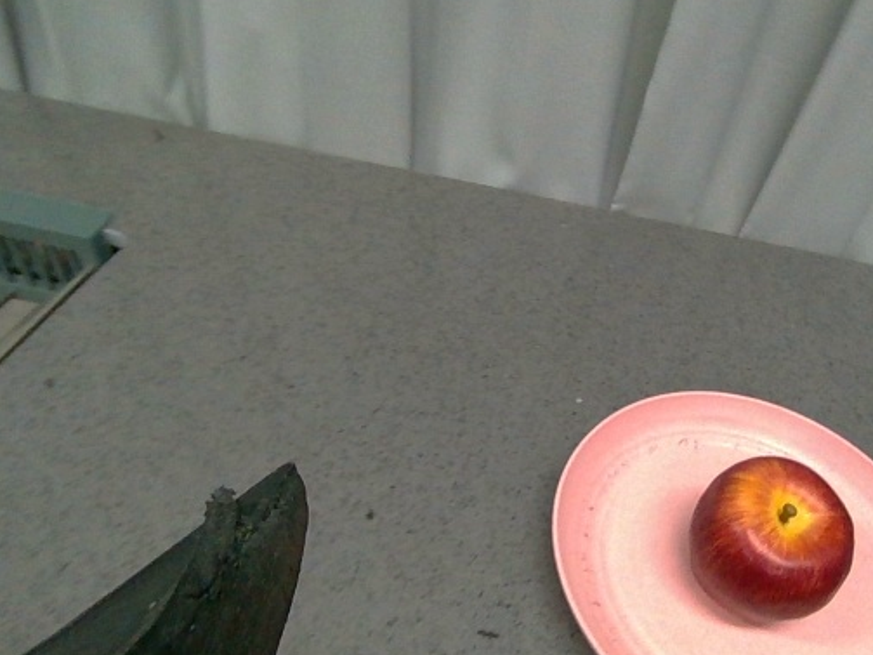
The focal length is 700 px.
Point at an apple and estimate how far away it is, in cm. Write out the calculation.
Pixel: (771, 537)
Edges: (722, 606), (819, 476)
Size in pixels = √((819 − 722)² + (606 − 476)²) = 162 px
True size ≈ 8.1 cm
Depth = focal length × true size ÷ size in pixels = 700 × 8.1 ÷ 162 = 35.0 cm
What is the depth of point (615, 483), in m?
0.417
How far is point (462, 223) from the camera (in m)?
0.620
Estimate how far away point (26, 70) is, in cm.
68.8
